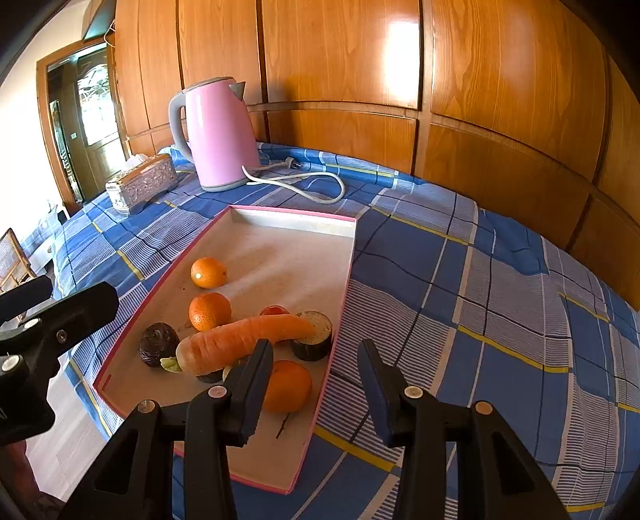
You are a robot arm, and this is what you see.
[request] For the log: distance between the pink kettle at (218, 133) and the silver tissue box at (140, 181)?
A) 81.8 cm B) 43.3 cm C) 23.0 cm D) 154.3 cm
[reply] C
[request] Depth check: is the point at (180, 258) in front of the pink kettle at (218, 133) from the camera's point of view?
A) No B) Yes
[reply] B
[request] Which is at a greater distance from the camera, the carrot at (244, 336) or the point at (455, 343)?
A) the point at (455, 343) B) the carrot at (244, 336)
[reply] A
[request] What's the depth of the silver tissue box at (140, 181) in this frame?
A) 22.1 cm B) 43.1 cm C) 11.3 cm D) 84.0 cm
[reply] B
[request] Which is farther from the spot the photo was taken from, the point at (227, 342) or the point at (326, 215)?
A) the point at (326, 215) B) the point at (227, 342)
[reply] A
[request] I want to know how far the point at (142, 122) is from the carrot at (244, 336).
A) 128.0 cm B) 265.2 cm
[reply] A
[request] Depth order question: does the point at (213, 339) come after the point at (142, 122) going away from the camera?
A) Yes B) No
[reply] B
[request] What is the depth value of the point at (388, 437)?
A) 6.5 cm B) 3.9 cm
[reply] A
